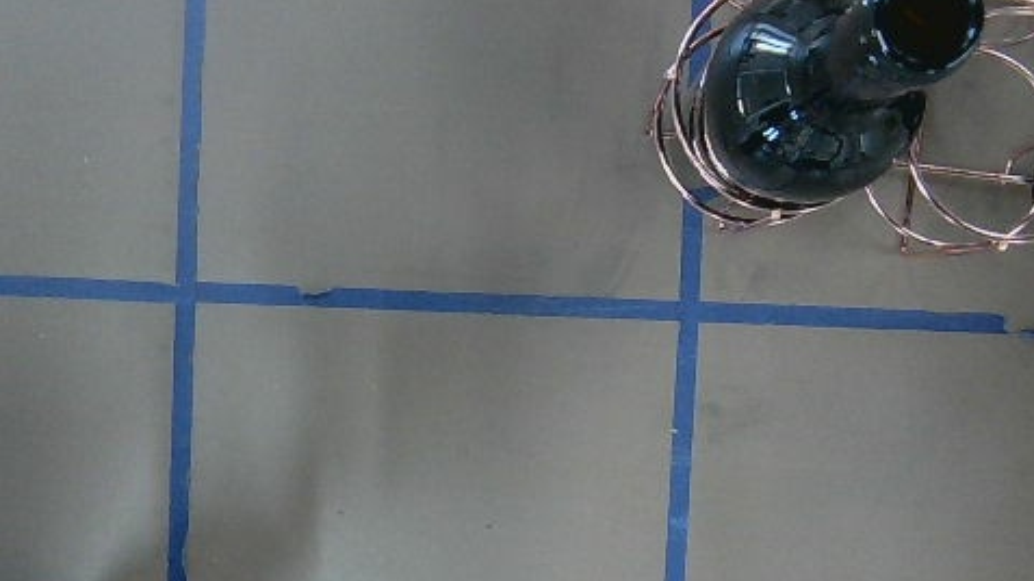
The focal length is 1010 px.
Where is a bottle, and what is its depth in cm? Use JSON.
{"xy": [816, 76], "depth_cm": 29.1}
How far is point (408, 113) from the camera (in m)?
0.484
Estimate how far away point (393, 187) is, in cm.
48.5
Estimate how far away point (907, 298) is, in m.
0.488
